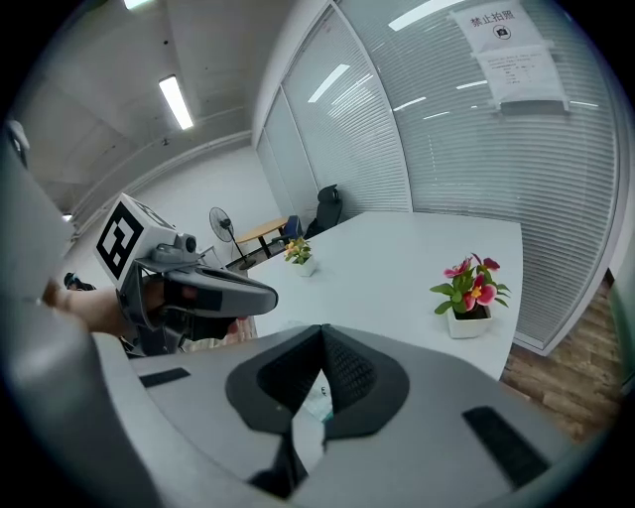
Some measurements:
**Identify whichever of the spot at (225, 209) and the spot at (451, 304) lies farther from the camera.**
The spot at (225, 209).

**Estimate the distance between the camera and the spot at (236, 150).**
2751 millimetres.

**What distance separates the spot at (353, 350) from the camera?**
71 millimetres.

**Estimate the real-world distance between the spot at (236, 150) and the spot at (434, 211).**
3843 millimetres.

